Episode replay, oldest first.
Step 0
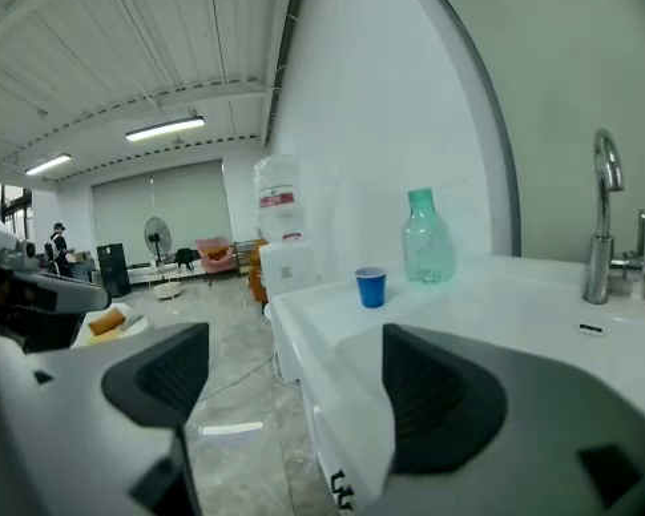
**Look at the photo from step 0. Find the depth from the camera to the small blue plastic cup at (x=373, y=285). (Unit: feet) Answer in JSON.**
{"result_ft": 1.4}

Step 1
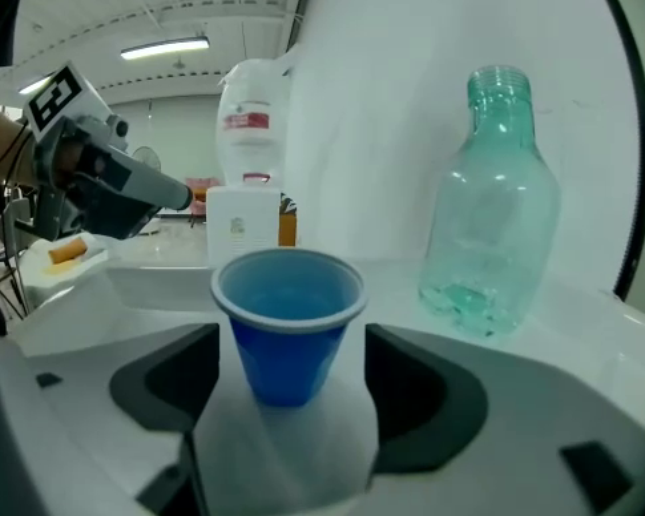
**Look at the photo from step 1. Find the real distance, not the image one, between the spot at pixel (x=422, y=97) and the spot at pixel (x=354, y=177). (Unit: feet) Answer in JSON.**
{"result_ft": 1.2}

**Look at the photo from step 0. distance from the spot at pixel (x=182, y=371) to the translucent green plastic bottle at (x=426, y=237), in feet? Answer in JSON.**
{"result_ft": 1.8}

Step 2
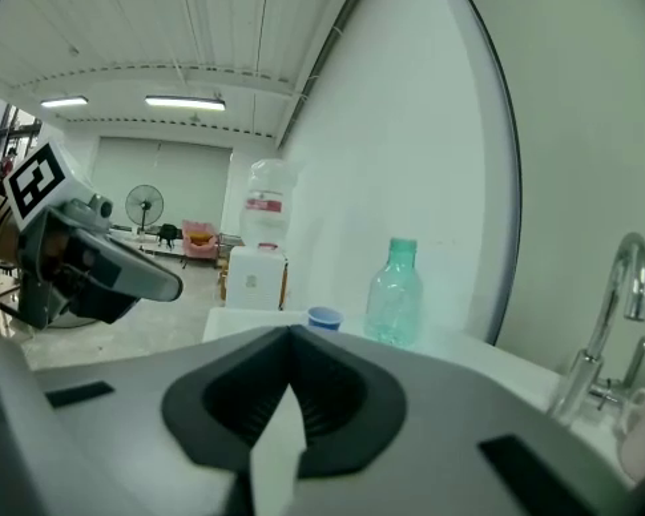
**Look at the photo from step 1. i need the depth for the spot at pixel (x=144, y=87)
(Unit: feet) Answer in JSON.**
{"result_ft": 7.1}

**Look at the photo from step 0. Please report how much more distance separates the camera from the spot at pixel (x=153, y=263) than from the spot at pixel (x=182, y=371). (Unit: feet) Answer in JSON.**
{"result_ft": 8.9}

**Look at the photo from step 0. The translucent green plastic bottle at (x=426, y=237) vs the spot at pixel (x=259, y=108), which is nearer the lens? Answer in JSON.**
{"result": "translucent green plastic bottle at (x=426, y=237)"}

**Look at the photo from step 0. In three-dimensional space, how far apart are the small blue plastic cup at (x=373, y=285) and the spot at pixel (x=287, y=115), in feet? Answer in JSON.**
{"result_ft": 7.7}

